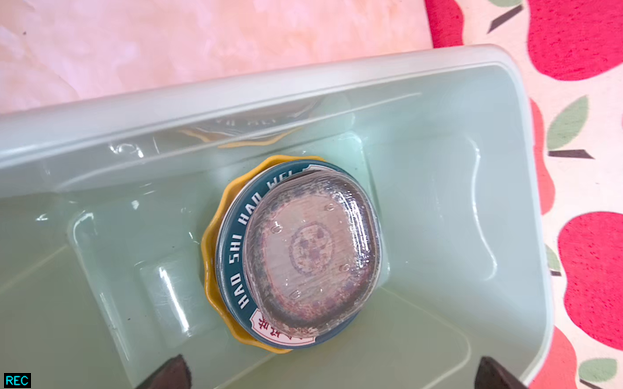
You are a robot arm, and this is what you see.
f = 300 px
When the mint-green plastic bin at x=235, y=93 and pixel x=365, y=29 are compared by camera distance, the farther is pixel x=365, y=29.
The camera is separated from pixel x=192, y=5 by 12 in.
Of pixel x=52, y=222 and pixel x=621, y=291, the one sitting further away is pixel x=621, y=291.
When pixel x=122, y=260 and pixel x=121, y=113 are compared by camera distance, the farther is pixel x=122, y=260.
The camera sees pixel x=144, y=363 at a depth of 11 in.
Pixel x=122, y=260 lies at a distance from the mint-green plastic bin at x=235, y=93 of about 9 in.
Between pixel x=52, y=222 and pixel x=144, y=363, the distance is 5 in.
